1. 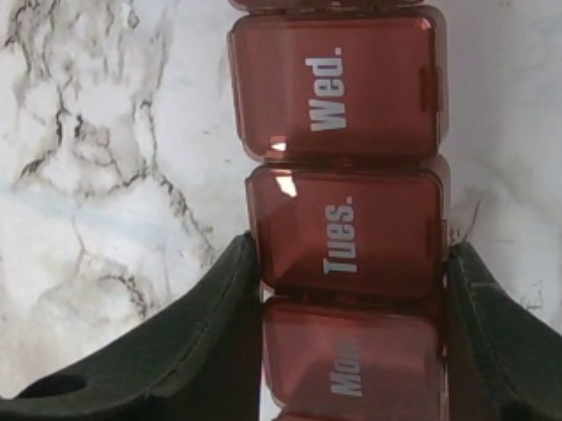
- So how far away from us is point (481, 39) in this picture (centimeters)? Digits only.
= 17.4
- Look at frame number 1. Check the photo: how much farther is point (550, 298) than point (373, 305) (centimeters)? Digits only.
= 4.5
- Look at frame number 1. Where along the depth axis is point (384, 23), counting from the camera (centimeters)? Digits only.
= 11.6
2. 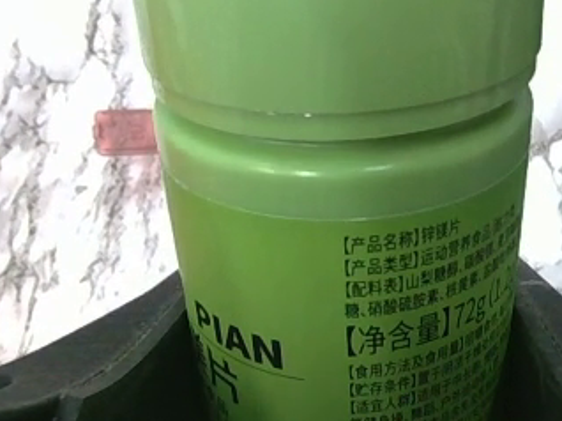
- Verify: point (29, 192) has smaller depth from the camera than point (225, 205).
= Nope
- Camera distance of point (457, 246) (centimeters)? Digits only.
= 7.9
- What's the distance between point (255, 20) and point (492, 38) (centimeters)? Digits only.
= 2.4
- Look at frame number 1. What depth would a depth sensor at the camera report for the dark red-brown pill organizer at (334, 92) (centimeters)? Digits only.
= 12.3
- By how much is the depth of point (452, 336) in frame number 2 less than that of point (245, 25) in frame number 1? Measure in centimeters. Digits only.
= 4.1
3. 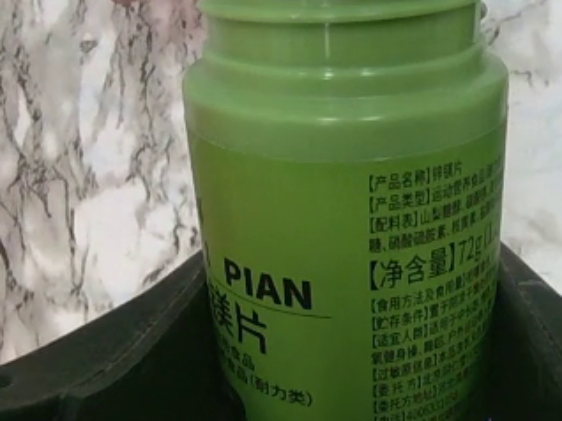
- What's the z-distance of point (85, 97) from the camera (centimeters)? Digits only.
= 27.6
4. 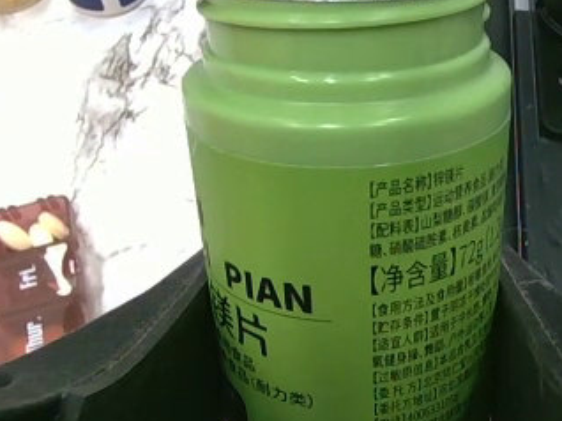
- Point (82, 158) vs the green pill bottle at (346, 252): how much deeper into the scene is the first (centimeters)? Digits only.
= 30.2
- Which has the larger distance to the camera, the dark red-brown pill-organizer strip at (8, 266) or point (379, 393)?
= dark red-brown pill-organizer strip at (8, 266)
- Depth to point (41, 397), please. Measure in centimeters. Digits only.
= 7.4
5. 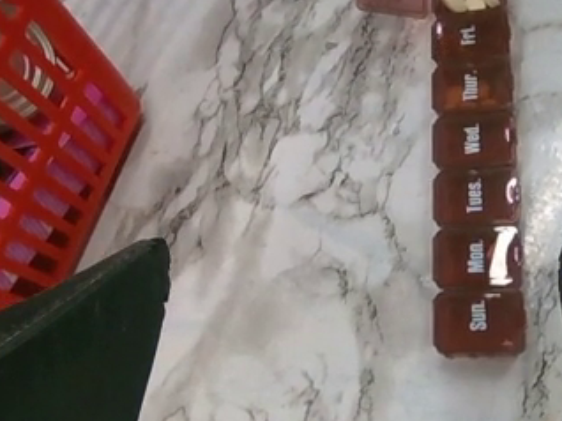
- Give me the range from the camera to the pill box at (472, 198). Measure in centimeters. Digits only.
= 30.7
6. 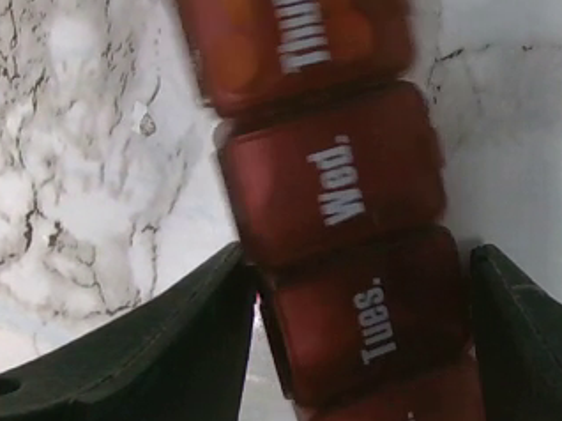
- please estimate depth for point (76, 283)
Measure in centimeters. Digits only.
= 17.7
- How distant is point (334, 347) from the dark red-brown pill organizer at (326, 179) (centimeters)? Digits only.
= 3.3
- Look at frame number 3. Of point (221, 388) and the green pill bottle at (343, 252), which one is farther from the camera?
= point (221, 388)
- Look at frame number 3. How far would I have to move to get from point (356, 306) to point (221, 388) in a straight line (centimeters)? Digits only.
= 4.2
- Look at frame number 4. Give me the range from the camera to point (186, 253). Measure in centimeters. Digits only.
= 35.6
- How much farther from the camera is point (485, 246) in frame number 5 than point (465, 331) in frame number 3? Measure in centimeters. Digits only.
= 19.7
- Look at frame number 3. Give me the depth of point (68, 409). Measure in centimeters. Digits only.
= 7.3
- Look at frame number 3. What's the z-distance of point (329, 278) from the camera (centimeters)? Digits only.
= 9.2
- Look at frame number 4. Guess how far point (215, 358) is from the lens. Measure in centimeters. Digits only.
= 12.5
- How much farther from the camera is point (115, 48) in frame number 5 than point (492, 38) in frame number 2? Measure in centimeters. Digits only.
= 38.5
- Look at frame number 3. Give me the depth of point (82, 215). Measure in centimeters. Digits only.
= 27.8
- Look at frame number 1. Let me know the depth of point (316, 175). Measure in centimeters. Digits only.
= 13.1
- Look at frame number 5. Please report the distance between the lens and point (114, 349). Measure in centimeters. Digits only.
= 12.9
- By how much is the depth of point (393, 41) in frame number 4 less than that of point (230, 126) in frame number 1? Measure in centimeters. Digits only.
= 12.1
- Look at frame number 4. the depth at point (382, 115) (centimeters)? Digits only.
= 8.3
